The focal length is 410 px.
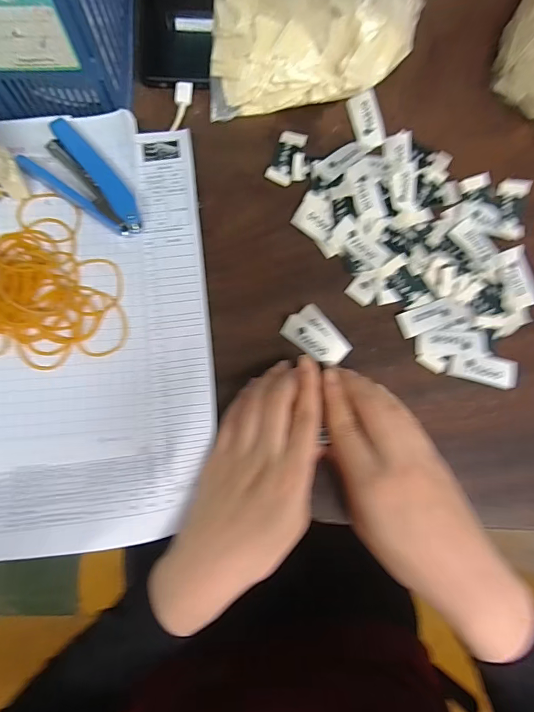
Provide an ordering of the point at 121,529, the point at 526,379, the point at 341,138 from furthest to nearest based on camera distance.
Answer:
1. the point at 341,138
2. the point at 526,379
3. the point at 121,529

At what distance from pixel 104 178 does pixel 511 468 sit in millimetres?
360

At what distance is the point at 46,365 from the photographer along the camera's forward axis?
0.916 ft

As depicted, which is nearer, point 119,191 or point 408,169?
point 119,191

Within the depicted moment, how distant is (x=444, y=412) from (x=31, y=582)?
109.3cm

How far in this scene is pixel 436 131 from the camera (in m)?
0.363

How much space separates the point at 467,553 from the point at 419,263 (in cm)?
20.9

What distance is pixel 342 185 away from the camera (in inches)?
13.20

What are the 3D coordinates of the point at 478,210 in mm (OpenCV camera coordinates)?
(169, -116, 338)

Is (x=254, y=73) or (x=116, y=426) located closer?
(x=116, y=426)

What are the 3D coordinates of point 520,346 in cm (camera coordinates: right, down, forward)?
(19.5, -0.7, 32.1)

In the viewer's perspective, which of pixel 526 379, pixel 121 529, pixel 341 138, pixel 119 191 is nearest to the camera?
pixel 121 529

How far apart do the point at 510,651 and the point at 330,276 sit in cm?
26.7

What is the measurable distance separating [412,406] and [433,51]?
31.0cm

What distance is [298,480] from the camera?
260 millimetres

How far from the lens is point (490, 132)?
0.362m

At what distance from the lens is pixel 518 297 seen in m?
0.333

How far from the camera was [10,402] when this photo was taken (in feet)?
0.897

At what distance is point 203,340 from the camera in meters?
0.300

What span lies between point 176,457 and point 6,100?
0.291 metres

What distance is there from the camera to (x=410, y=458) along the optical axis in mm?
265

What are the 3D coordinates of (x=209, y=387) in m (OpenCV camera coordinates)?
(-0.043, 0.024, 0.294)

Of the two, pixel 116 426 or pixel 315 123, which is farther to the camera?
pixel 315 123
